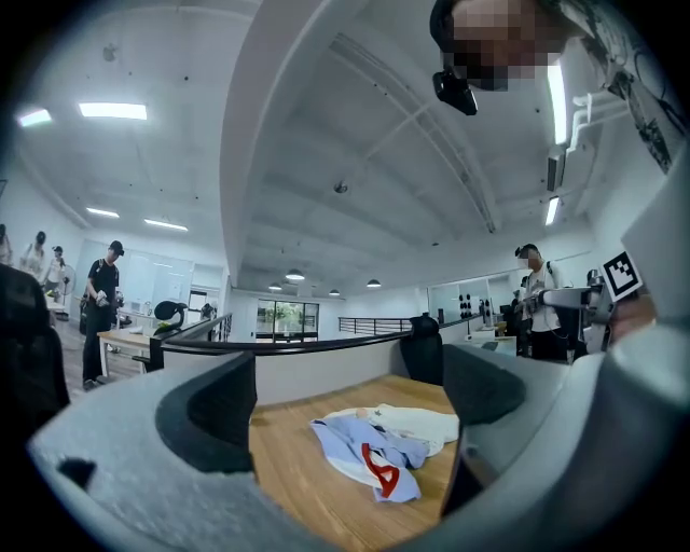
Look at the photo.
At what distance from the camera does the surface at column 353, row 197 appear?
[a] 1.67 metres
[b] 0.42 metres
[c] 3.34 metres
[d] 0.83 metres
[c]
Figure out whether the surface at column 364, row 147 or the surface at column 397, row 196 is nearer the camera.
[a] the surface at column 397, row 196
[b] the surface at column 364, row 147
[b]
Could you tell me how far apart the surface at column 315, row 212 and the surface at column 284, row 258 really are?
[a] 2.78 metres
[b] 4.07 metres
[c] 1.90 metres
[a]
